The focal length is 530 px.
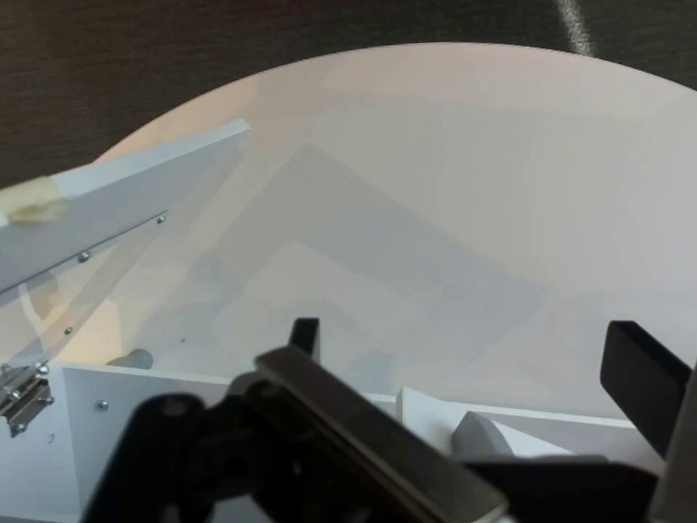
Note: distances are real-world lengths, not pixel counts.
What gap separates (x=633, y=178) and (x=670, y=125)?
0.045 meters

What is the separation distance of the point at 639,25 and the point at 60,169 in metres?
1.296

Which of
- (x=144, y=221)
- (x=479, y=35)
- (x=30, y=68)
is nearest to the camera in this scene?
(x=144, y=221)

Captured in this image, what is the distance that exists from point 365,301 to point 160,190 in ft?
0.780

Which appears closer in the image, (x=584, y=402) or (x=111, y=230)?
(x=111, y=230)

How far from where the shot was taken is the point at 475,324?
46.2cm

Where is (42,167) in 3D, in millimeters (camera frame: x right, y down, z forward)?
(-712, -219, 1263)

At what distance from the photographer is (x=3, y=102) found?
1218 millimetres

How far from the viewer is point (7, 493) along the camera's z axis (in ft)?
1.249

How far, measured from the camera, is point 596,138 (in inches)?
15.82

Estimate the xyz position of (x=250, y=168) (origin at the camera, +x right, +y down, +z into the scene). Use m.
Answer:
(-0.079, -0.075, 0.434)

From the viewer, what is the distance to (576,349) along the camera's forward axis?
0.461 m

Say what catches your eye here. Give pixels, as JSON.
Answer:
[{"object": "grey handle", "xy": [480, 435]}]

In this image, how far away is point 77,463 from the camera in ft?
1.491

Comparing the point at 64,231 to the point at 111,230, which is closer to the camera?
the point at 64,231

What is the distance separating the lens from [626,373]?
0.483 ft

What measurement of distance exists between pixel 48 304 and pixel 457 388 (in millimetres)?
334

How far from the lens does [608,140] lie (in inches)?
15.81
